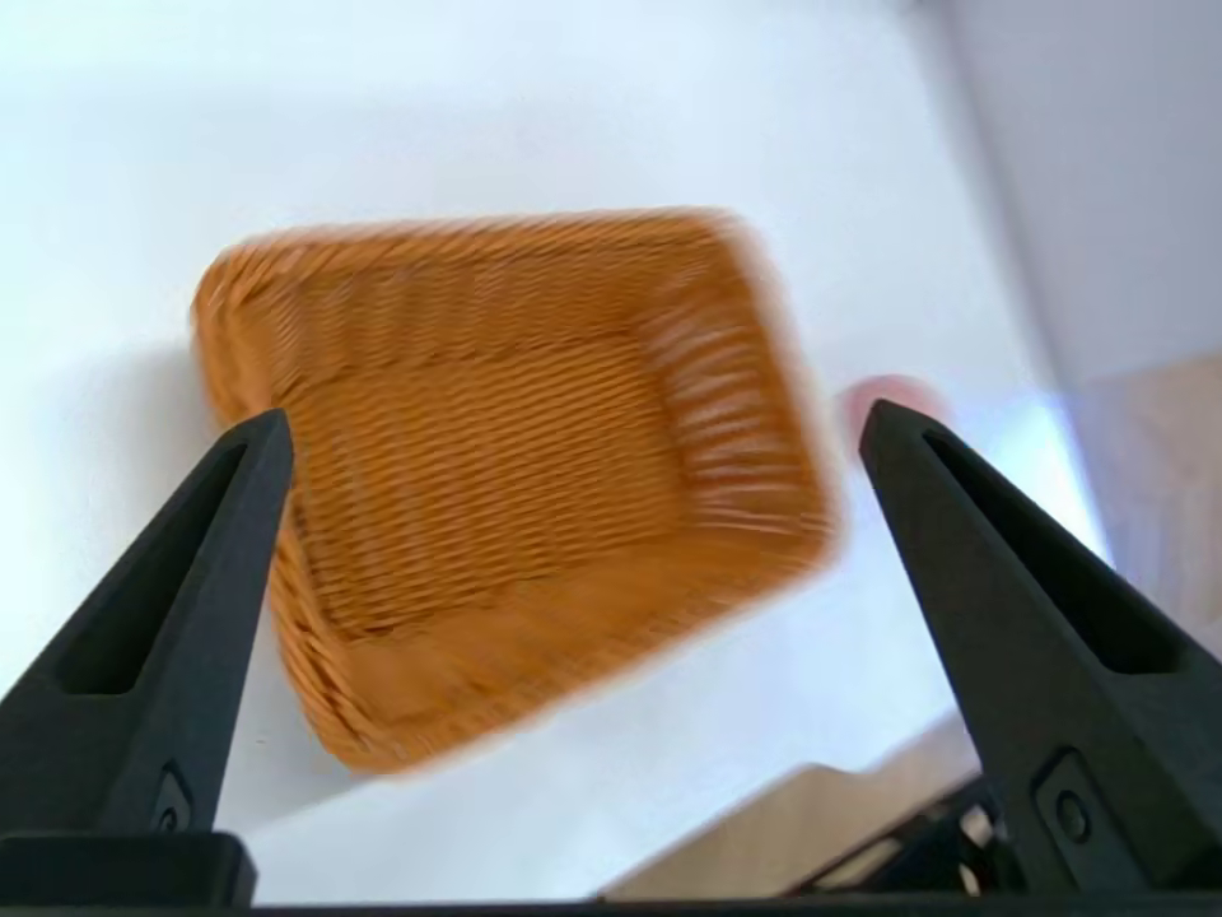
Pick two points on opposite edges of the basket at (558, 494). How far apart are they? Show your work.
True size: about 20.2 cm
Opposite edges: (456, 224), (586, 681)
Size in the image = sqrt((586 - 456)^2 + (681 - 224)^2) = 475 px
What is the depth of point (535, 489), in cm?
43.8
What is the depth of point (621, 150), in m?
0.54
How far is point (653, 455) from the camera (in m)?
0.48
